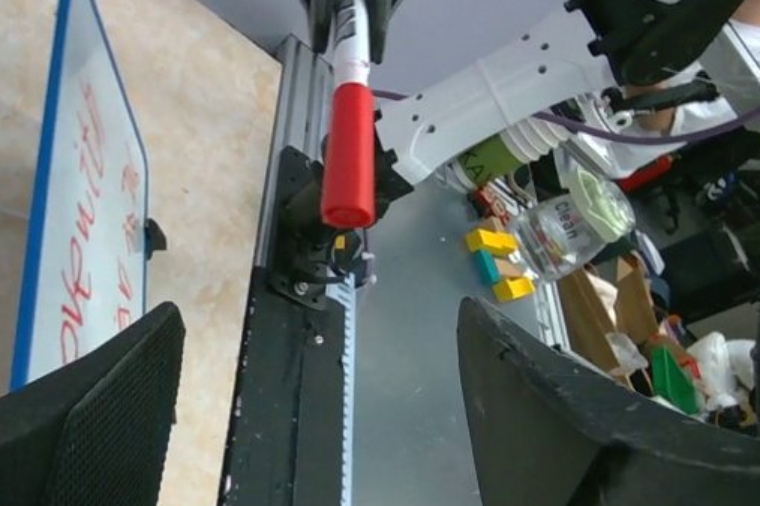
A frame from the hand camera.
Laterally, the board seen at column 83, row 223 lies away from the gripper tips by 12.5 centimeters to the left.
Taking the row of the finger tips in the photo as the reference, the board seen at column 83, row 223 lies above it.
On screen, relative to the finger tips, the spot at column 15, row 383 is lower.
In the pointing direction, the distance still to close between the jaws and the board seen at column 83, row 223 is 14.0 centimeters.
